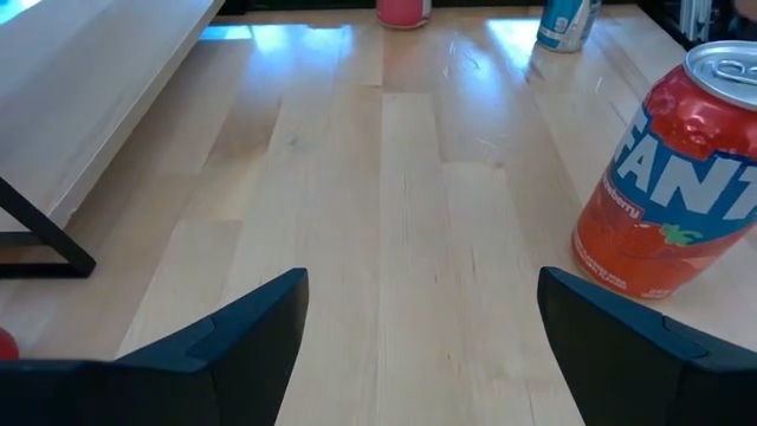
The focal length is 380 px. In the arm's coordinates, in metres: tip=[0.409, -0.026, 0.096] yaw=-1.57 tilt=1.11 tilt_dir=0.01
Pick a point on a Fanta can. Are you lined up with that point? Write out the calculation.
Fanta can: at (673, 191)
Where the gripper would land, going straight down: (405, 403)
Gap right in the picture ≈ 0.112 m
Gap up in the picture ≈ 0.057 m
Picture right, in the arm's axes = (cos(yaw), sin(yaw)) = (cos(-1.57), sin(-1.57)) = (0.001, -1.000)
Picture up, in the arm's axes = (-sin(yaw), cos(yaw)) = (1.000, 0.001)
Move = gap right × picture right + gap up × picture up = 0.112 × (0.001, -1.000) + 0.057 × (1.000, 0.001) = (0.057, -0.112) m
Goal = tip + move = (0.409, -0.026) + (0.057, -0.112) = (0.466, -0.138) m
Length of the move = √(0.057² + (-0.112)²) = 0.126 m
Lined up (within 0.02 m)? 0.126 ≥ 0.02, so no
